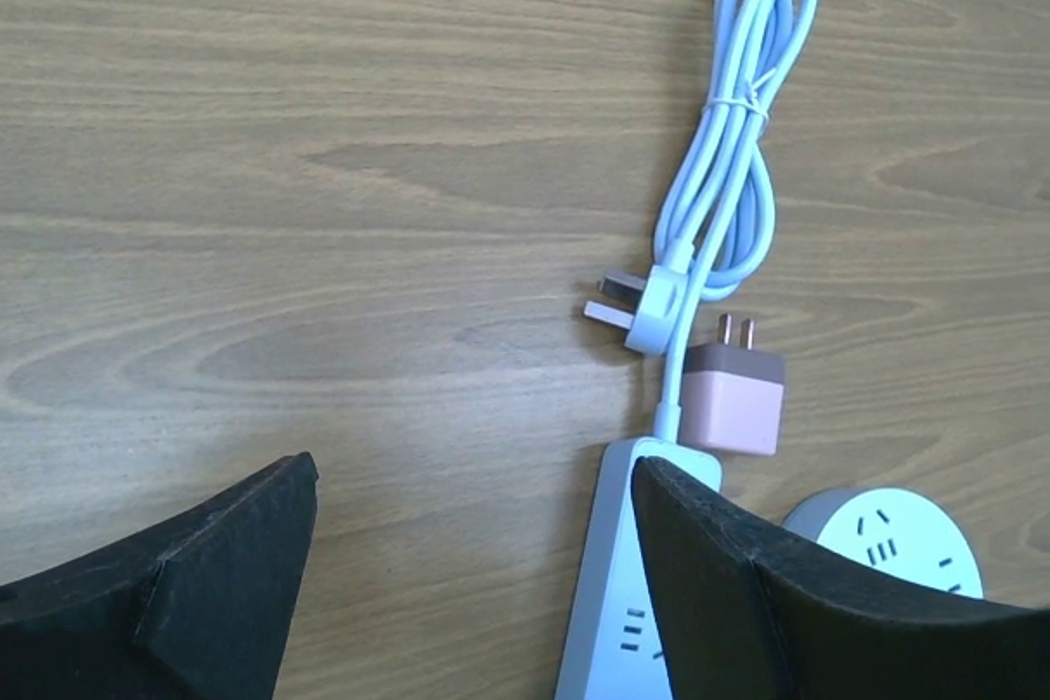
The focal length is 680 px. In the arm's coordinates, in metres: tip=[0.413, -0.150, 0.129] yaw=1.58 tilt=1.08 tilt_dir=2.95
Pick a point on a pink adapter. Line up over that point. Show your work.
Pink adapter: at (732, 402)
Going straight down, the gripper lands at: (379, 484)
Error right in the picture: about 0.142 m
Error up in the picture: about 0.033 m
Picture right, in the arm's axes = (cos(yaw), sin(yaw)) = (cos(1.58), sin(1.58)) = (-0.009, 1.000)
Picture up, in the arm's axes = (-sin(yaw), cos(yaw)) = (-1.000, -0.009)
Move = error right * picture right + error up * picture up = 0.142 * (-0.009, 1.000) + 0.033 * (-1.000, -0.009) = (-0.034, 0.142) m
New position = tip + move = (0.413, -0.150) + (-0.034, 0.142) = (0.379, -0.008) m
Length of the move = sqrt((-0.034)^2 + 0.142^2) = 0.146 m
Lined up already (within 0.02 m)? 0.146 >= 0.02, so no
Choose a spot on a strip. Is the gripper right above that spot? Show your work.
Strip: at (626, 664)
Going straight down, the gripper lands at: (379, 484)
Error right in the picture: about 0.089 m
Error up in the picture: about -0.068 m
Picture right, in the arm's axes = (cos(yaw), sin(yaw)) = (cos(1.58), sin(1.58)) = (-0.009, 1.000)
Picture up, in the arm's axes = (-sin(yaw), cos(yaw)) = (-1.000, -0.009)
Move = error right * picture right + error up * picture up = 0.089 * (-0.009, 1.000) + (-0.068) * (-1.000, -0.009) = (0.067, 0.090) m
New position = tip + move = (0.413, -0.150) + (0.067, 0.090) = (0.480, -0.060) m
Length of the move = sqrt(0.067^2 + 0.090^2) = 0.112 m
Lined up (within 0.02 m)? 0.112 >= 0.02, so no
